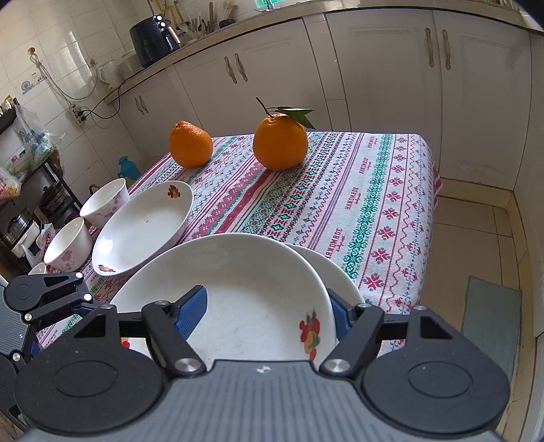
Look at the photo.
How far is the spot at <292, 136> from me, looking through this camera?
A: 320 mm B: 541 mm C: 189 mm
A
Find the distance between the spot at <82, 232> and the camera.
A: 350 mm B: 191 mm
A
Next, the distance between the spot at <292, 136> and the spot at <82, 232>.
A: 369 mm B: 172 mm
A
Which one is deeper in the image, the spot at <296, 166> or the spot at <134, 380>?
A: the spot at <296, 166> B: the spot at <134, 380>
A
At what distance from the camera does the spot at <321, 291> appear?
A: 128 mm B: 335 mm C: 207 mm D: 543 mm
A
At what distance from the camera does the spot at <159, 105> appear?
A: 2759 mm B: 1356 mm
B
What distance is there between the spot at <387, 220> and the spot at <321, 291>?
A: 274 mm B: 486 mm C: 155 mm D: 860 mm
C
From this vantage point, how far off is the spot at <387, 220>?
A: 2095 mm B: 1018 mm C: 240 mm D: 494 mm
C
